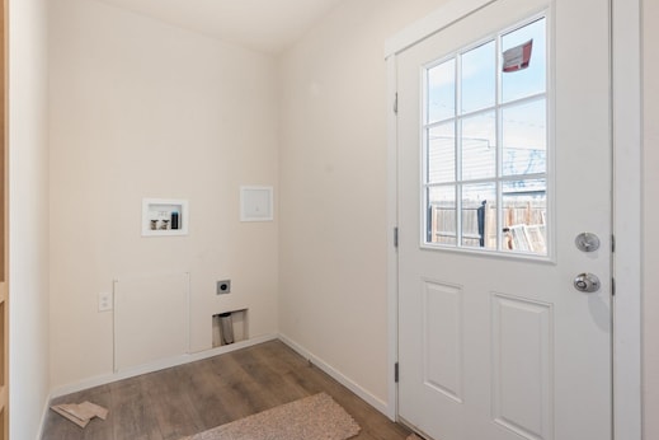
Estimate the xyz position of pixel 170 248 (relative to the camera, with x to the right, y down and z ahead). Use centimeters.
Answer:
(-117, 21, 264)

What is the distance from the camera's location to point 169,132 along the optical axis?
2.60m

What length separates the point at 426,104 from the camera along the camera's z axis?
177 centimetres

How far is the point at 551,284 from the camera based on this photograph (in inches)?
52.6

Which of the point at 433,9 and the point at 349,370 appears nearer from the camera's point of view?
the point at 433,9

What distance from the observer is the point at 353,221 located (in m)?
2.26

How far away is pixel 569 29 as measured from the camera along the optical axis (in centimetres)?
124

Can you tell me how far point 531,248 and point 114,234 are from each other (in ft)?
8.05

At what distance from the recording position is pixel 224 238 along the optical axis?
9.48ft

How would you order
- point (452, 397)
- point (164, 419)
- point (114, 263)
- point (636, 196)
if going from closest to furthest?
point (636, 196) → point (452, 397) → point (164, 419) → point (114, 263)

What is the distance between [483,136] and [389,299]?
3.21ft

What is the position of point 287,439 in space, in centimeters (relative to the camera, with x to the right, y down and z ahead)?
(-21, 110, 184)

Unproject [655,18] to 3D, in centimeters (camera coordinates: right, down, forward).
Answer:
(97, -60, 106)

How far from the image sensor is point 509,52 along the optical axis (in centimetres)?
143

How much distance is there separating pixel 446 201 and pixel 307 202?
4.12ft

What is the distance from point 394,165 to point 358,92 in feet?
1.91

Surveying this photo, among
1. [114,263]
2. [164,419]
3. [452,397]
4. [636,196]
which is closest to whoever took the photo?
[636,196]

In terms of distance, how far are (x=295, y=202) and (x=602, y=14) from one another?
85.4 inches

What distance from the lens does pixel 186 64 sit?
266cm

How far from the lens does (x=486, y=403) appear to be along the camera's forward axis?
1557 millimetres

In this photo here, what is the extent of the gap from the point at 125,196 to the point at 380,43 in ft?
6.37

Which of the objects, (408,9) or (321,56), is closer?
(408,9)

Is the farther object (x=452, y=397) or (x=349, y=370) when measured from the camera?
(x=349, y=370)
